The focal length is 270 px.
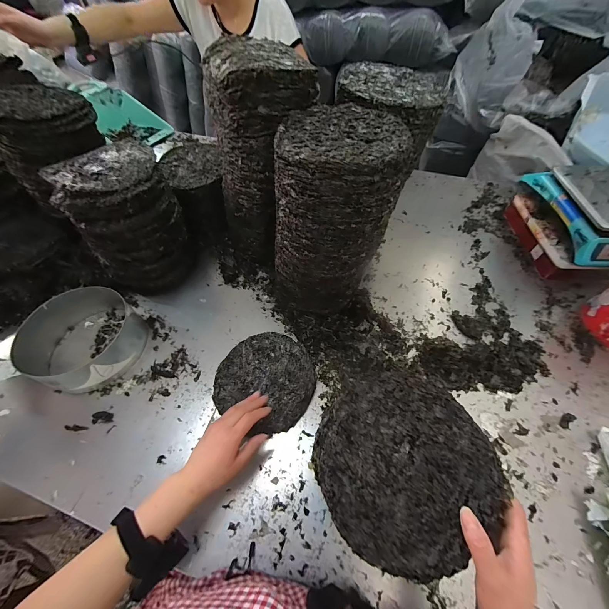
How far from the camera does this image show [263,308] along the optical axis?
25.63 inches

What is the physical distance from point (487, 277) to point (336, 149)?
0.561 m

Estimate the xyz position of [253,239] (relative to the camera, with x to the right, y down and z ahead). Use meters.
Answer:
(-0.126, -0.159, 0.658)

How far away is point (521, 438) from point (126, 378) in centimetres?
77.8

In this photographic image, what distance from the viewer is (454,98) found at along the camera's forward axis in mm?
1147

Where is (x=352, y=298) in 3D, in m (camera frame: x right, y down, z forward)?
(0.116, -0.014, 0.650)

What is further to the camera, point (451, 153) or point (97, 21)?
point (451, 153)

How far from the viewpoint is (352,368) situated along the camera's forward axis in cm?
55.9

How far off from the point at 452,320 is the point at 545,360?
19.4cm

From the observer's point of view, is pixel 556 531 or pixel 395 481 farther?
pixel 556 531

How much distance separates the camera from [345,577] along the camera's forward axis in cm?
38.9

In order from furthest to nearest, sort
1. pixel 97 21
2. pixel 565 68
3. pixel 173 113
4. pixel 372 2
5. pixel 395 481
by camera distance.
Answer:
pixel 173 113 → pixel 372 2 → pixel 565 68 → pixel 97 21 → pixel 395 481

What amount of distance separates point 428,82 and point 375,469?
66.0 cm

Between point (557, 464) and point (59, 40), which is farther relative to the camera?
point (59, 40)

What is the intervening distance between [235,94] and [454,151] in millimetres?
1290

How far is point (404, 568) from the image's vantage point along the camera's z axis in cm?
26.6

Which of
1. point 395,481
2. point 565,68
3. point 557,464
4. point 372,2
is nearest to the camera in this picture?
point 395,481

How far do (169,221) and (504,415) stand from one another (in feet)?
2.566

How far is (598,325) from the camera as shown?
1.915 feet

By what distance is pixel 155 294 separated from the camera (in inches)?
26.47

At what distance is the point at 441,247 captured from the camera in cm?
75.4

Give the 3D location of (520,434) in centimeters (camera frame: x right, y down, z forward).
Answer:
(39.6, 23.9, 49.4)

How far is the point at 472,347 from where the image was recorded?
0.587 meters
